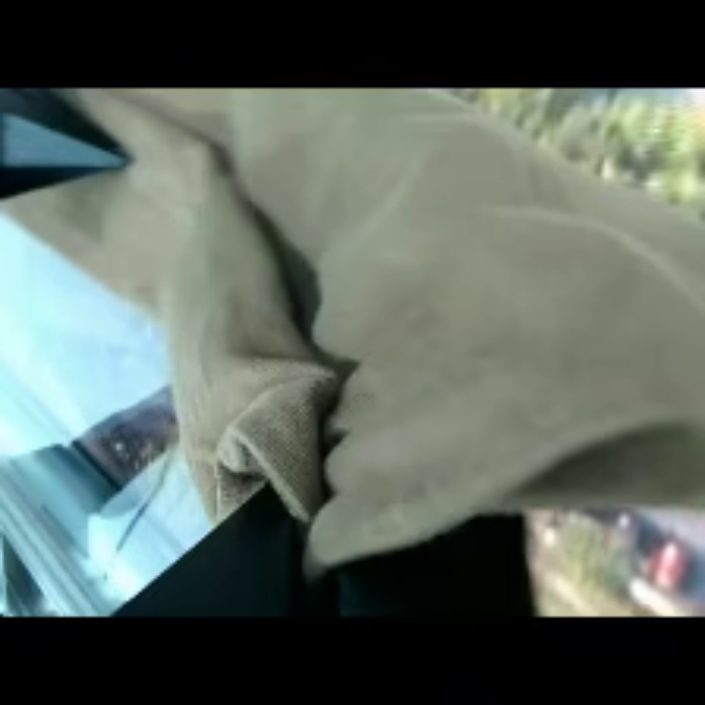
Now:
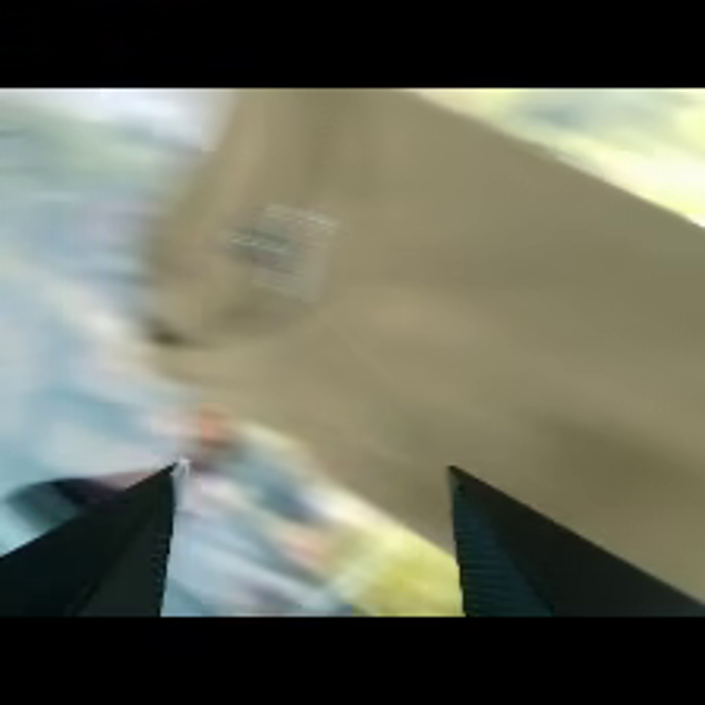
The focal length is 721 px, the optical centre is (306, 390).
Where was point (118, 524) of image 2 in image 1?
on the gripper
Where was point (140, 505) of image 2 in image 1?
on the gripper
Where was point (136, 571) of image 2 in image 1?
on the gripper
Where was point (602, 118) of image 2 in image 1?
out of view
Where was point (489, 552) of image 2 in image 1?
on the gripper
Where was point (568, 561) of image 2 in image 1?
on the gripper
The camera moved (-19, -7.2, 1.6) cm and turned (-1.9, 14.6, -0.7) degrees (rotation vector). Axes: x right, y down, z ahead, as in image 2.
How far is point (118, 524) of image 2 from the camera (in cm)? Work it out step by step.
Match in image 1: it moves with the camera, so can't triangulate
Estimated depth ≈ 15.9 cm
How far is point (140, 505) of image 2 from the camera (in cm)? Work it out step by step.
Match in image 1: it moves with the camera, so can't triangulate
Estimated depth ≈ 17.1 cm
